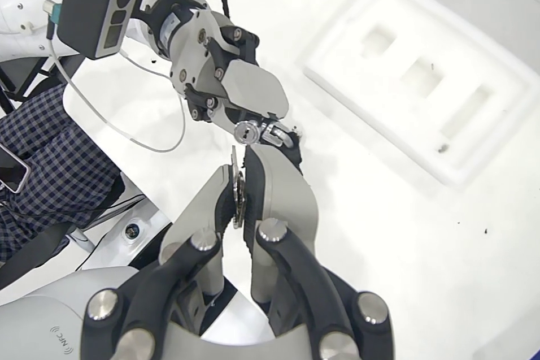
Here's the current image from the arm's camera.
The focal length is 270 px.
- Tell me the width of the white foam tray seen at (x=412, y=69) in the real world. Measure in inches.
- 8.6 in
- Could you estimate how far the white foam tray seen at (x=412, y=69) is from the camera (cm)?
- 42.0 cm
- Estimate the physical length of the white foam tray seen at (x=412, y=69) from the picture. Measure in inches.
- 12.9 in
